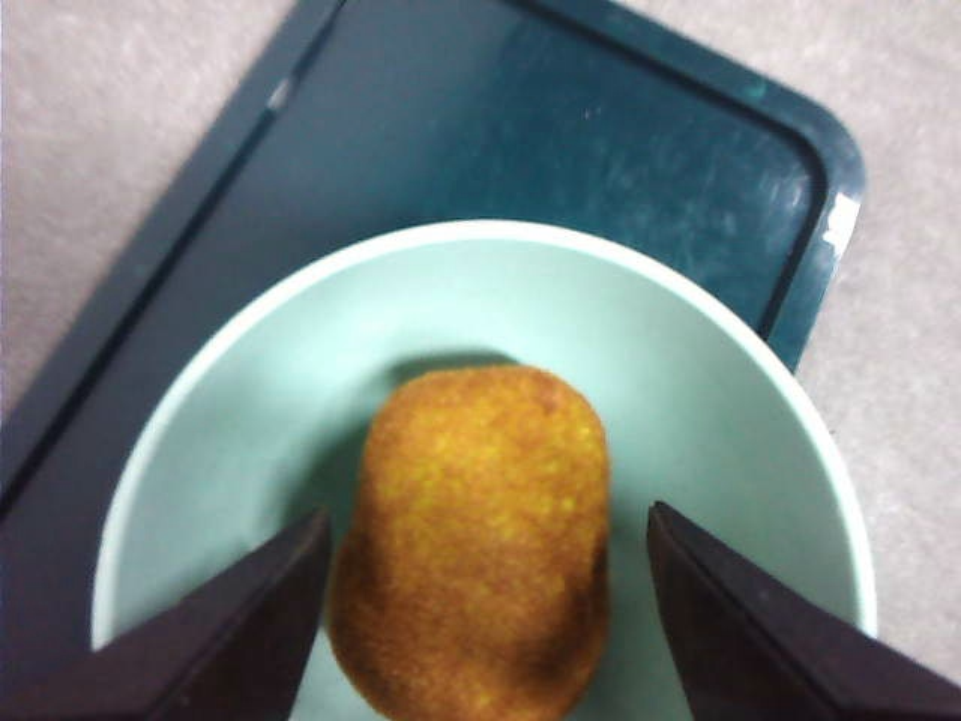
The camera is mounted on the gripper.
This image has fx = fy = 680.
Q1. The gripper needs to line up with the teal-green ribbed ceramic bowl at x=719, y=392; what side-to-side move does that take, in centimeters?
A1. It comes to 4.2 cm right.

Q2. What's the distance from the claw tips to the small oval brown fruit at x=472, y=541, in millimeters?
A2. 10 mm from the fingertips.

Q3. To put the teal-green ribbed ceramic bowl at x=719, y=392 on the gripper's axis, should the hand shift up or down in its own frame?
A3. Go up.

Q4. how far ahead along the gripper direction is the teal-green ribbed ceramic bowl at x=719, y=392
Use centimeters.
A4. Estimated 1.2 cm.

